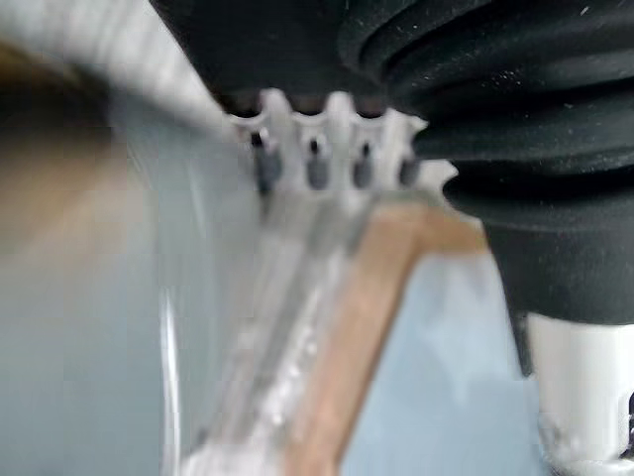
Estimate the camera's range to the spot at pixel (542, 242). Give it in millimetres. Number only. 64
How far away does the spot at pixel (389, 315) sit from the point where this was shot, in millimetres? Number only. 423
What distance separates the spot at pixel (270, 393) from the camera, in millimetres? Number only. 545
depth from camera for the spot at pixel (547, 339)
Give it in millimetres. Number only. 78
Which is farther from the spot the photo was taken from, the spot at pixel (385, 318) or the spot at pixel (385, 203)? spot at pixel (385, 203)
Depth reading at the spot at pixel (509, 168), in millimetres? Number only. 62
